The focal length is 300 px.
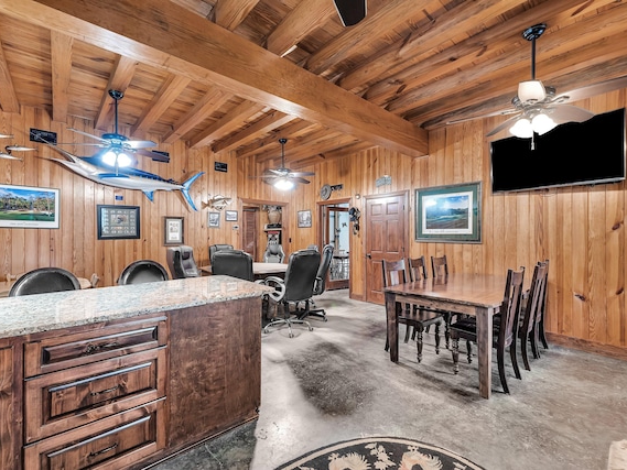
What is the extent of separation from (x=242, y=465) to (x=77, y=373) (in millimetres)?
955

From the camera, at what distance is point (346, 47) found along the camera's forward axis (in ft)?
8.31

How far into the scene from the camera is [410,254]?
195 inches

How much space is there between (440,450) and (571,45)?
3301mm

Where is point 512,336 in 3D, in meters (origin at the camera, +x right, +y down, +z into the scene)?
(1.67, 0.85, 2.60)

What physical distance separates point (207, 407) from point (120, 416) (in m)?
0.45

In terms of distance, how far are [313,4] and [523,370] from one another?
11.4ft

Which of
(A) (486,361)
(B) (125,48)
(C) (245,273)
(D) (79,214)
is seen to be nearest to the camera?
(B) (125,48)

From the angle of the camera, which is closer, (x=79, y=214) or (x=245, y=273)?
(x=245, y=273)

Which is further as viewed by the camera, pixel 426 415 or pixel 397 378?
pixel 397 378

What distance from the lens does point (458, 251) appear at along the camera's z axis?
439 cm

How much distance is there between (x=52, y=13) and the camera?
1645mm

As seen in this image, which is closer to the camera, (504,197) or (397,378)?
(397,378)

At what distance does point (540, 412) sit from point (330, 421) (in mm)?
1475

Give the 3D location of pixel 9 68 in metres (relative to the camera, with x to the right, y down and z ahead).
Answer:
(-3.07, -1.68, 2.93)

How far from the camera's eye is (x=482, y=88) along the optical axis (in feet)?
11.3

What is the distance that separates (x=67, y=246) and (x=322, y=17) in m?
4.45

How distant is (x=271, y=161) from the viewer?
6.66 metres

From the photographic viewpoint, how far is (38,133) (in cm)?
393

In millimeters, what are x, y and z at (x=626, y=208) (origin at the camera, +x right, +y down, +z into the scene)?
(3148, -268, 3161)

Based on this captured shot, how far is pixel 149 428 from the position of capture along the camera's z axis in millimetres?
1527

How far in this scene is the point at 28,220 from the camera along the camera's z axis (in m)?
3.86

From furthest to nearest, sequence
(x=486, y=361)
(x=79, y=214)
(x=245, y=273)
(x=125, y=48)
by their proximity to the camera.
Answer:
(x=79, y=214) → (x=245, y=273) → (x=486, y=361) → (x=125, y=48)
